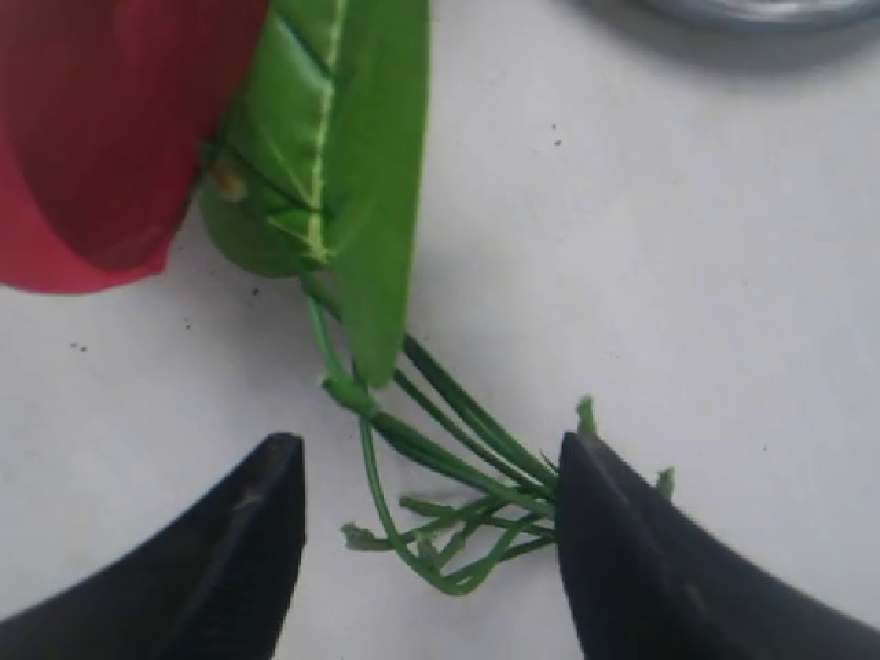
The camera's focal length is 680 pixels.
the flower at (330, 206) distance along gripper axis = 11 millimeters
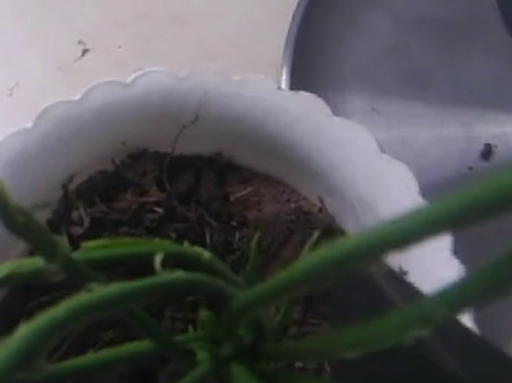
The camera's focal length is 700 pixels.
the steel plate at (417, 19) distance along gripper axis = 176 millimeters
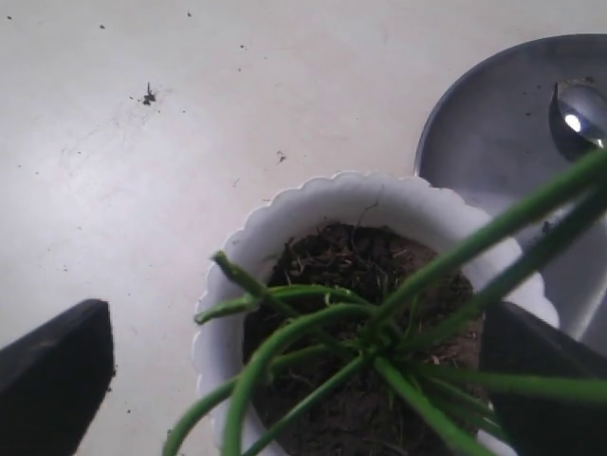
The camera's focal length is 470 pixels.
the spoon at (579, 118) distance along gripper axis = 187 millimeters
